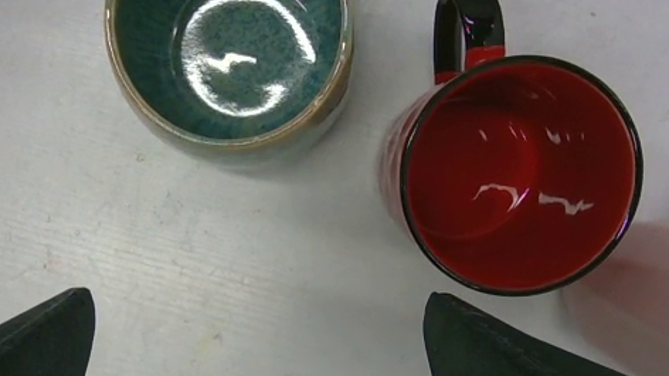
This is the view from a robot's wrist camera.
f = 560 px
- With pixel rows counted downward from the top edge, which has the larger row number, the red mug seen at (x=513, y=168) or the pink mug seen at (x=651, y=307)?
= the pink mug
- If the image were rotated 90 degrees clockwise, would the pink mug seen at (x=651, y=307) be above or below the red mug seen at (x=513, y=168)?
= below
- Would it be false to say the red mug seen at (x=513, y=168) is to the right of the pink mug seen at (x=651, y=307) from the camera's view?
= yes
